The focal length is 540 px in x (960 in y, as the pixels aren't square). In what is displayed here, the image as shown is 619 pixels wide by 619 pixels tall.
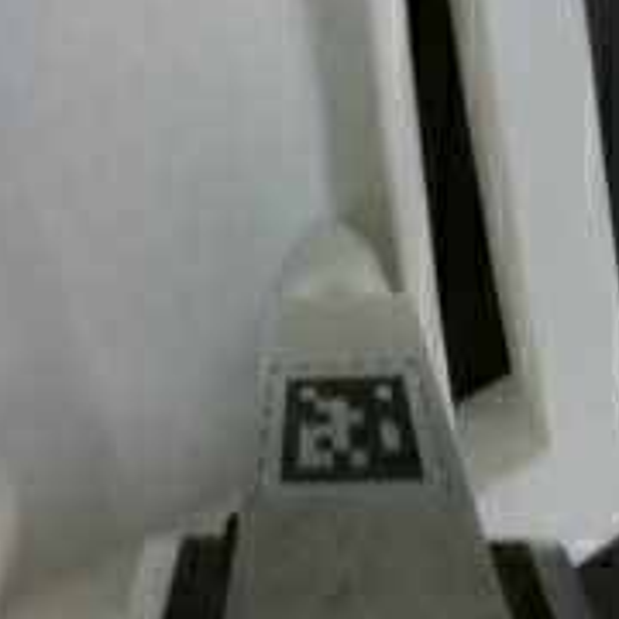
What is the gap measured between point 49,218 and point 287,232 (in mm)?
65

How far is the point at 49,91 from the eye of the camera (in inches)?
5.65

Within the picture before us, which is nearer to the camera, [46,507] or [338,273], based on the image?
[338,273]

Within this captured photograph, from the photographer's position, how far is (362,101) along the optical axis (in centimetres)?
14.2

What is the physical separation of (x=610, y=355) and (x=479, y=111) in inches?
1.75

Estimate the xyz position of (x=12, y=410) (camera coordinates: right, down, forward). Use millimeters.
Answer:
(-85, 16, 158)

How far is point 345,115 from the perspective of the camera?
143 mm

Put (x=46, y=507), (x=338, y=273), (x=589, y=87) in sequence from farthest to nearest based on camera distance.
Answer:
(x=46, y=507) > (x=338, y=273) > (x=589, y=87)

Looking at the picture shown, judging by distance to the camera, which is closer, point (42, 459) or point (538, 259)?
point (538, 259)

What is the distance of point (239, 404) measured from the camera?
15.6 centimetres

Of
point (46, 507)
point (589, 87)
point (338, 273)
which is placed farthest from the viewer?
point (46, 507)

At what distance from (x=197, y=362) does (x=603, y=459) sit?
0.10 m

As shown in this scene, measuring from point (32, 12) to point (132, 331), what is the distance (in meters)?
0.05

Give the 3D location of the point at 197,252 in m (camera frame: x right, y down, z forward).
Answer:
(-0.031, -0.009, 0.150)

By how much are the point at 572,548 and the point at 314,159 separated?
0.08 meters

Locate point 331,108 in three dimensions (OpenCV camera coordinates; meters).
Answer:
(0.006, -0.030, 0.143)

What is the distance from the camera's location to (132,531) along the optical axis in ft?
0.53

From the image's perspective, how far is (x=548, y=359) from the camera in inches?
4.94

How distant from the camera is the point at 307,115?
143 mm

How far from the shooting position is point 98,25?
5.54 inches

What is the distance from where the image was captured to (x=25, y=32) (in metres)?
0.14

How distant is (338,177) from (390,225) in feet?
0.05

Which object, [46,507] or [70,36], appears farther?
[46,507]
